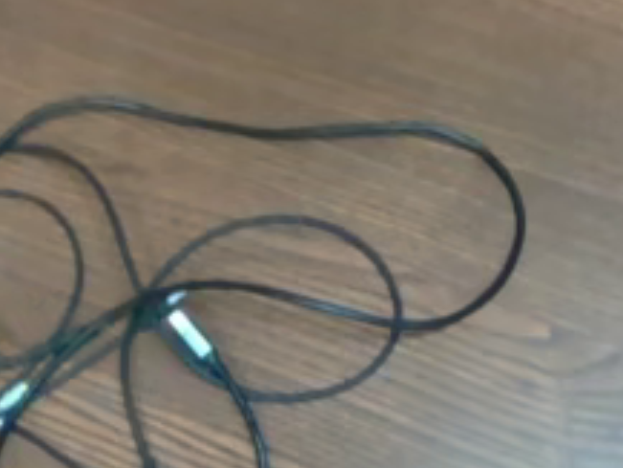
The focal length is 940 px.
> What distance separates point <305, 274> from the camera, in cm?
~53.4 centimeters
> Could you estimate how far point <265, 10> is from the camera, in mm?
~612 millimeters
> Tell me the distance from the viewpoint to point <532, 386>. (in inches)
~19.5 inches
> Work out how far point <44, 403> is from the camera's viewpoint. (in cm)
~51.4 centimeters
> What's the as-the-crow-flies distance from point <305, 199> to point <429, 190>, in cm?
~7.3 centimeters
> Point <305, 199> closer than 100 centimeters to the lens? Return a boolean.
true
